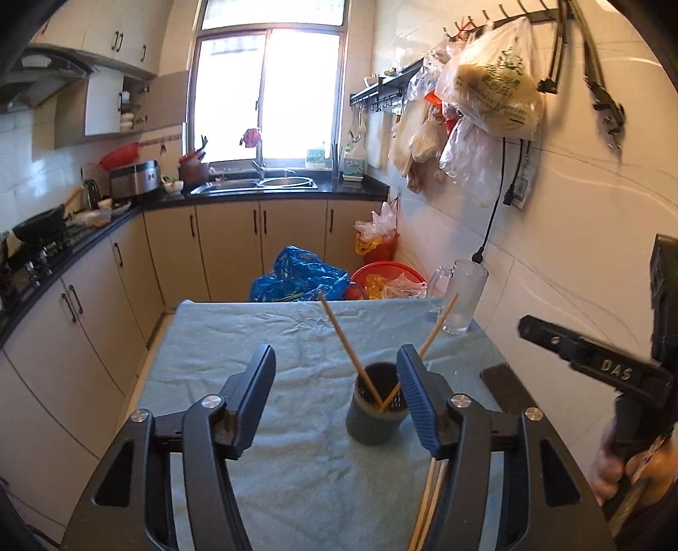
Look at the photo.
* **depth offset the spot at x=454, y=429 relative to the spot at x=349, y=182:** -5.3 ft
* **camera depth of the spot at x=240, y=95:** 4.8 ft
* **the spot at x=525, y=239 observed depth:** 1.7 ft
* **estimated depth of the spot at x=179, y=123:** 4.5 ft
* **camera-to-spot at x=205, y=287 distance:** 4.8 ft
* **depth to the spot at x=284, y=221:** 4.5 ft
